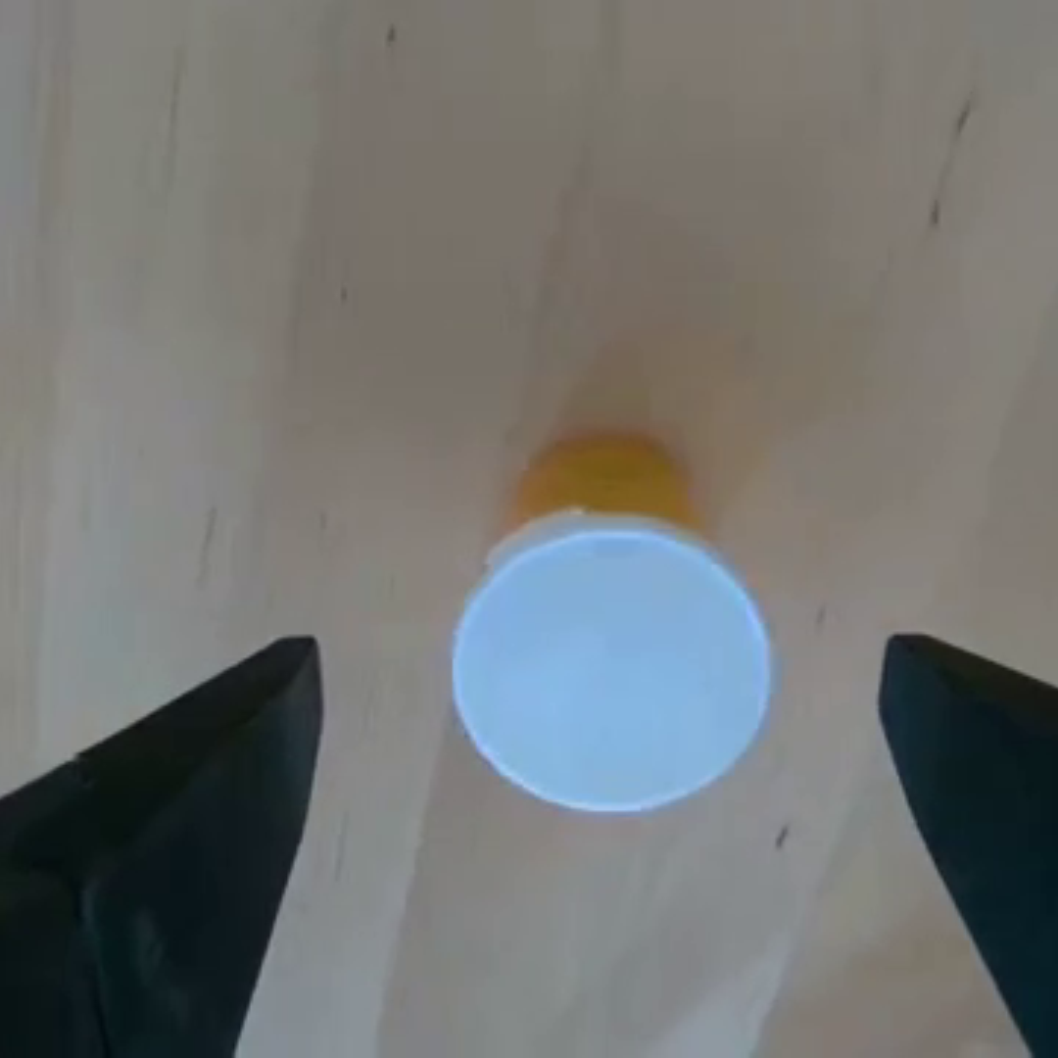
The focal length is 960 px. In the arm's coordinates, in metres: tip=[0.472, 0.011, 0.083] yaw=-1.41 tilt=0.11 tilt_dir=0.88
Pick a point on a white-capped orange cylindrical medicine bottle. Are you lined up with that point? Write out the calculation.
White-capped orange cylindrical medicine bottle: at (609, 639)
Going straight down, the gripper lands at: (581, 614)
Offset right in the image ≈ 0.004 m
Offset up in the image ≈ -0.004 m
Image right, in the arm's axes = (cos(yaw), sin(yaw)) = (cos(-1.41), sin(-1.41)) = (0.160, -0.987)
Image up, in the arm's axes = (-sin(yaw), cos(yaw)) = (0.987, 0.160)
Move = offset right × image right + offset up × image up = 0.004 × (0.160, -0.987) + (-0.004) × (0.987, 0.160) = (-0.003, -0.005) m
New position = tip + move = (0.472, 0.011) + (-0.003, -0.005) = (0.469, 0.006) m
Distance to move = √((-0.003)² + (-0.005)²) = 0.006 m
Lined up (within 0.02 m)? 0.006 < 0.02, so yes
